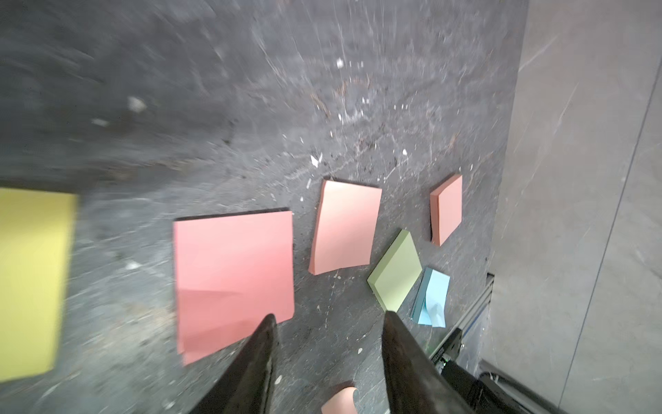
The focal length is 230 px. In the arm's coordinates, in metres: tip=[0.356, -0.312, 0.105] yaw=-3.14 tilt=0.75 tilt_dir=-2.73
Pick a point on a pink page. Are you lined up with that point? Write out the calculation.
Pink page: at (233, 273)
Where the gripper would land if it went straight down: (249, 257)
Error right in the picture ≈ -0.012 m
Error up in the picture ≈ -0.007 m
Picture right, in the arm's axes = (cos(yaw), sin(yaw)) = (cos(-3.14), sin(-3.14)) = (-1.000, -0.002)
Picture up, in the arm's axes = (-sin(yaw), cos(yaw)) = (0.002, -1.000)
Move = error right × picture right + error up × picture up = -0.012 × (-1.000, -0.002) + (-0.007) × (0.002, -1.000) = (0.012, 0.007) m
Goal = tip + move = (0.356, -0.312) + (0.012, 0.007) = (0.368, -0.305) m
Length of the move = √(0.012² + 0.007²) = 0.014 m
Lined up (within 0.02 m)? 0.014 < 0.02, so yes
